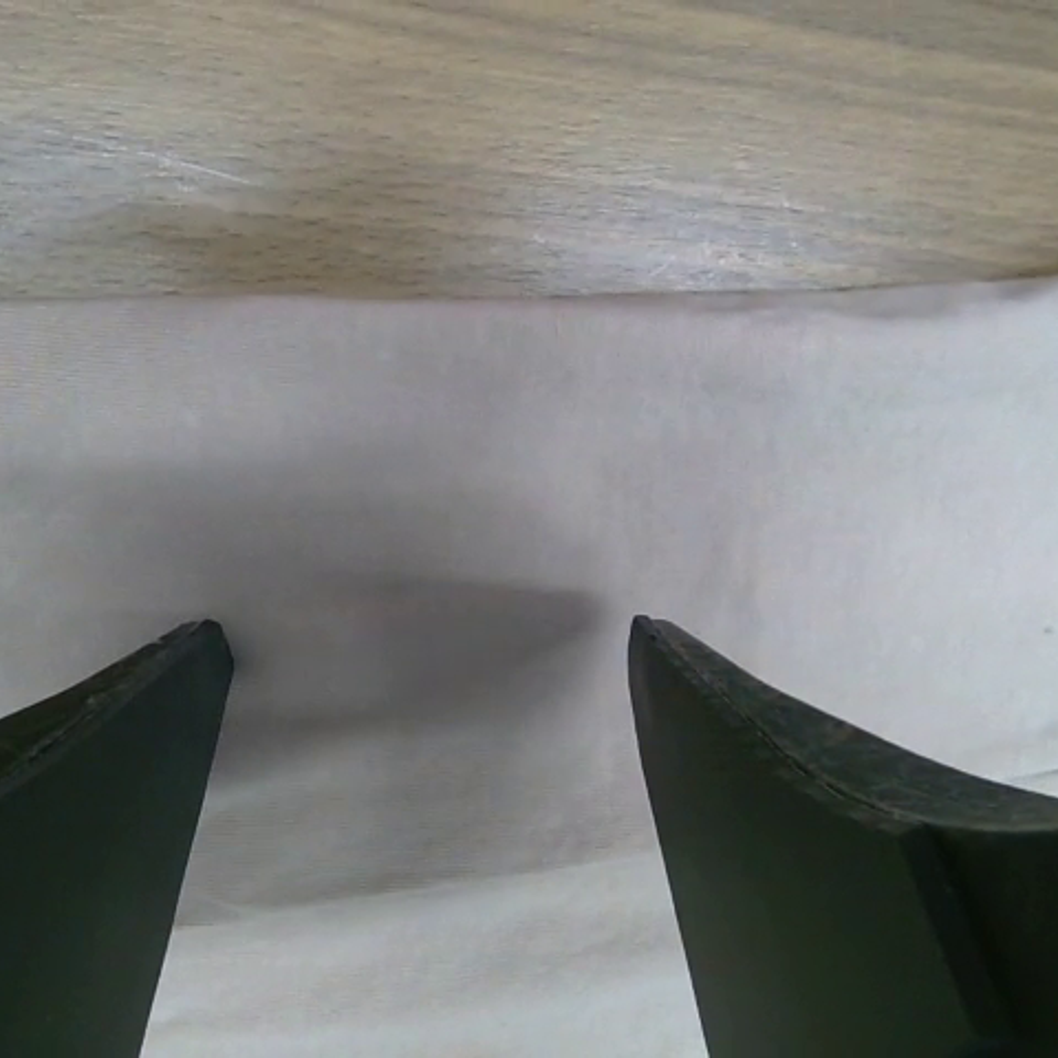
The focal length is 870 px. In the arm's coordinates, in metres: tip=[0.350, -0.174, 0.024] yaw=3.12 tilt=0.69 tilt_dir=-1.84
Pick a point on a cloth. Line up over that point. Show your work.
Cloth: pixel (887, 494)
Spot straight below the gripper: (419, 619)
Gap right in the image ≈ 0.093 m
Gap up in the image ≈ 0.020 m
Image right, in the arm's axes = (cos(yaw), sin(yaw)) = (cos(3.12), sin(3.12)) = (-1.000, 0.022)
Image up, in the arm's axes = (-sin(yaw), cos(yaw)) = (-0.022, -1.000)
Move = gap right × image right + gap up × image up = 0.093 × (-1.000, 0.022) + 0.020 × (-0.022, -1.000) = (-0.093, -0.018) m
Goal = tip + move = (0.350, -0.174) + (-0.093, -0.018) = (0.257, -0.192) m
Length of the move = √((-0.093)² + (-0.018)²) = 0.095 m
Lined up before moving (within 0.02 m)? 0.095 ≥ 0.02, so no
